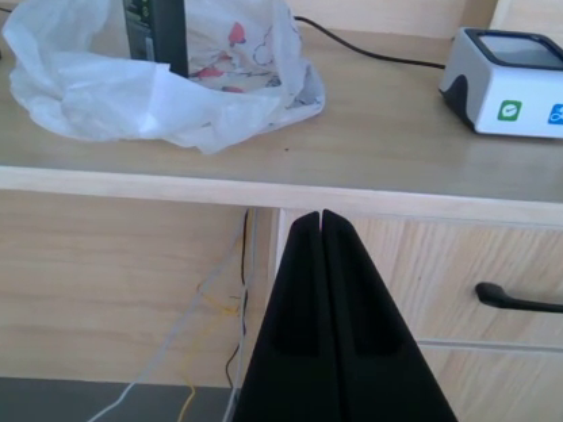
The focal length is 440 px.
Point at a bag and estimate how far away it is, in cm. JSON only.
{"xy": [161, 73], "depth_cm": 24.6}
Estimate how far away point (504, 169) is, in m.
0.317
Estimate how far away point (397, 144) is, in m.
0.342
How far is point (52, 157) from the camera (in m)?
0.306
